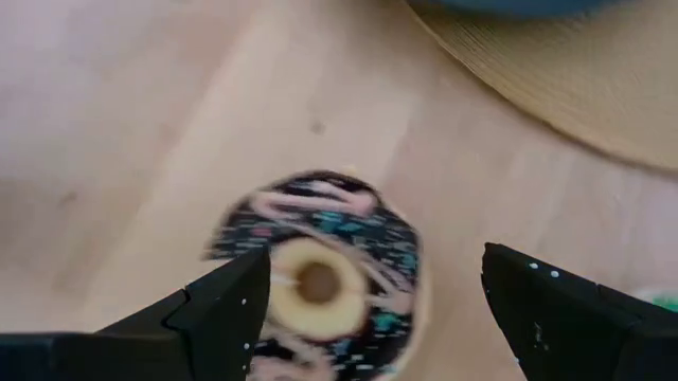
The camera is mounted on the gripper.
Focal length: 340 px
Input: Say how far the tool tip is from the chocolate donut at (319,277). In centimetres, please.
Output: about 2.1 cm
